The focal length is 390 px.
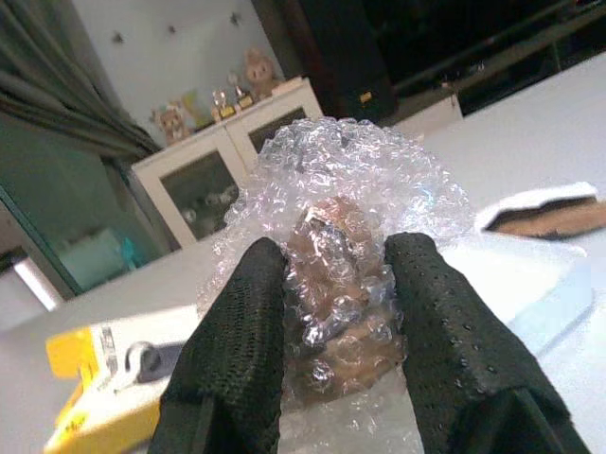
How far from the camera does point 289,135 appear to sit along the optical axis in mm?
119

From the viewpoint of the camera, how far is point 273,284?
0.264ft

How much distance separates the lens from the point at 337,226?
0.099 metres

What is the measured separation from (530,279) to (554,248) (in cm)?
2.8

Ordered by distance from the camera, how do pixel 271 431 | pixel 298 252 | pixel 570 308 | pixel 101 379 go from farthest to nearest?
pixel 101 379 → pixel 570 308 → pixel 298 252 → pixel 271 431

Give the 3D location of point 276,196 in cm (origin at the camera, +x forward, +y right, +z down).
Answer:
(11.5, -0.9, -0.9)

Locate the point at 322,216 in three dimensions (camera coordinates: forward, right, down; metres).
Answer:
(0.100, 0.004, -0.003)

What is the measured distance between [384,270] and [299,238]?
0.023m

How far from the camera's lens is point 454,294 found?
0.226ft

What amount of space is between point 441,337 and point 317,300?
0.031 meters

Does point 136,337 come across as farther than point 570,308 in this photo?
Yes

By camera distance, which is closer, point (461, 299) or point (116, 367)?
point (461, 299)

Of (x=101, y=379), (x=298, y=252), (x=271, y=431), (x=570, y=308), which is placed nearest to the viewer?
(x=271, y=431)

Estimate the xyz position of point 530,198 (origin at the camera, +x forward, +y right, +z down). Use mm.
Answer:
(285, 165, -21)

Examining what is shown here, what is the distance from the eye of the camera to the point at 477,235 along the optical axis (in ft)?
0.829

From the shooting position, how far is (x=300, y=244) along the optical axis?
0.319ft

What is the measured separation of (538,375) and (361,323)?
0.035m

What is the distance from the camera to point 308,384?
0.086m

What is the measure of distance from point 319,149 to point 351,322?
0.054 m

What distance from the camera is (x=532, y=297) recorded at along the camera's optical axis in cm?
18.6

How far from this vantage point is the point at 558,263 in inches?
7.80
